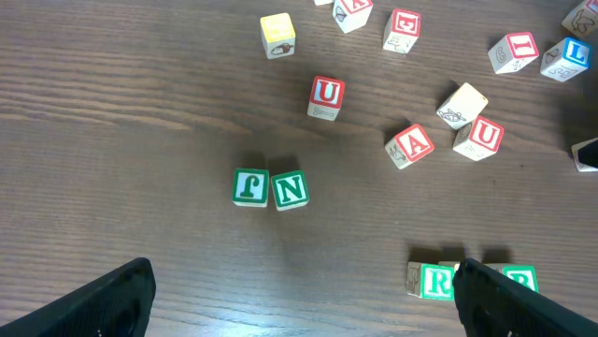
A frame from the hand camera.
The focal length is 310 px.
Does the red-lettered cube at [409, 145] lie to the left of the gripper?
No.
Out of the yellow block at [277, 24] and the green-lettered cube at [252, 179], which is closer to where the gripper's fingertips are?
The green-lettered cube.
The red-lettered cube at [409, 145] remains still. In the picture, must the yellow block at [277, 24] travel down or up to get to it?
Down.
